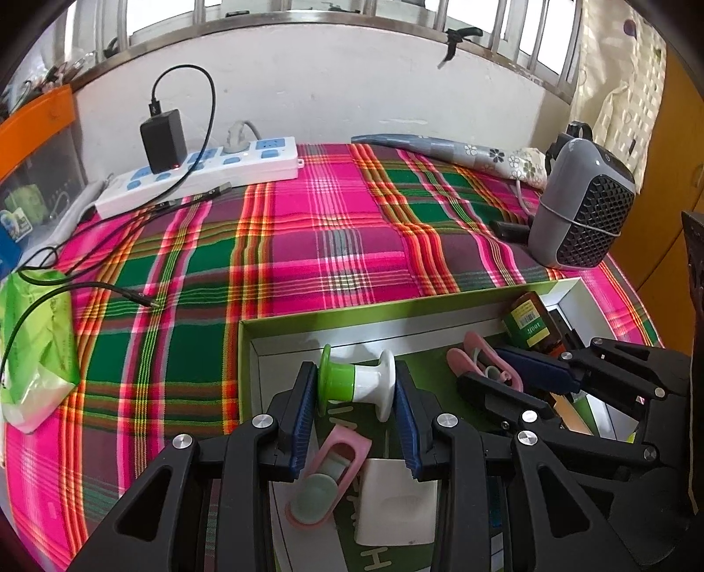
Report the depth value at the spot at pixel (x=232, y=89). (Unit: inches) A rough figure will do. Answer: 12 inches.
Depth reading at the spot at pixel (x=522, y=367) in inches? A rough figure will do. Answer: 5 inches.
Judging from the image, how far is the spot at pixel (x=208, y=489) from the spot at pixel (x=294, y=291) in inches? A rough figure will do. Answer: 5 inches.
Say the depth of the spot at pixel (x=294, y=291). (Unit: inches) A rough figure will do. Answer: 7 inches.
Please verify whether the lens is less than 3.9 inches from the spot at pixel (x=197, y=449). Return a boolean. Answer: True
Are the camera and the spot at pixel (x=565, y=238) more than 4.5 inches apart? Return a boolean. Answer: True
For this image, determine the depth of the spot at pixel (x=447, y=150). (Unit: inches) A rough figure will do. Answer: 12 inches.
